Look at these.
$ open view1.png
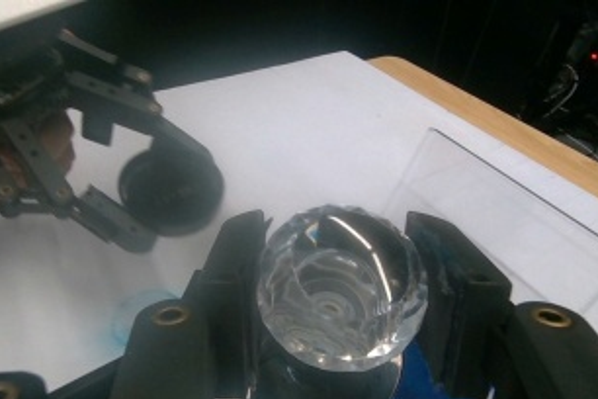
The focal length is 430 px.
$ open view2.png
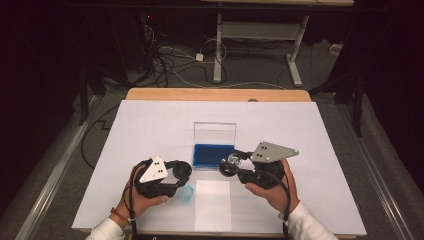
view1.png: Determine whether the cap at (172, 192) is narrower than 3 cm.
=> no
